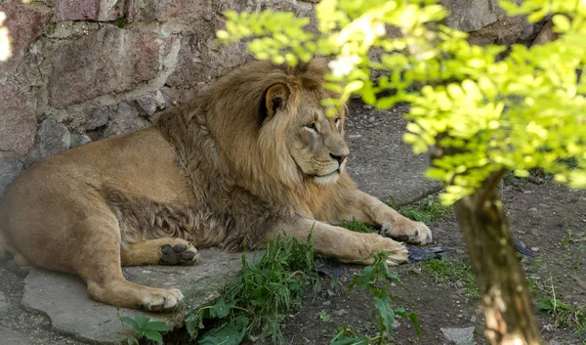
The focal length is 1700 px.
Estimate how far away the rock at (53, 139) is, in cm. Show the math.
Edge pixels: (49, 116), (49, 155)
Actual size ≈ 21.7 cm
Size in the image = 155 − 116 = 39 px
Depth = focal length × actual size / size in the image = 1700 × 21.7 / 39 = 945.9 cm
